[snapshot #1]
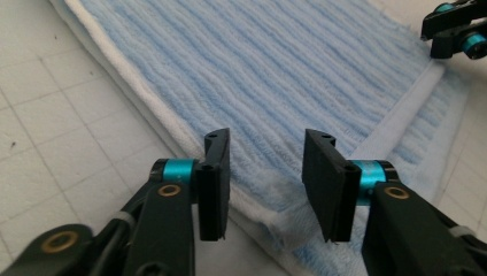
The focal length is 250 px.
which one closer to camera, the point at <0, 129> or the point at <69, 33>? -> The point at <0, 129>
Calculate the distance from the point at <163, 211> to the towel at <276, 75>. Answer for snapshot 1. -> Approx. 125 millimeters
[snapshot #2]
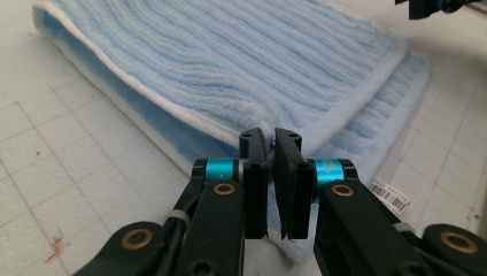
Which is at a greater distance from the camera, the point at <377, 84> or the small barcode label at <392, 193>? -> The point at <377, 84>
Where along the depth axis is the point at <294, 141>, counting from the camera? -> Approx. 96 millimeters
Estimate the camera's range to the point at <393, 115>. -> Approx. 194 millimeters
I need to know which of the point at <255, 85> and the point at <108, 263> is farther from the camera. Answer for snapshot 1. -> The point at <255, 85>
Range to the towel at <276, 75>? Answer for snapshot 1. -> Approx. 163 millimeters
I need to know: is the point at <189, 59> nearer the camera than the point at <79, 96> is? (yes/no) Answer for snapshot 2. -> No
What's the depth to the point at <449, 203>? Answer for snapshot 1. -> Approx. 144 millimeters
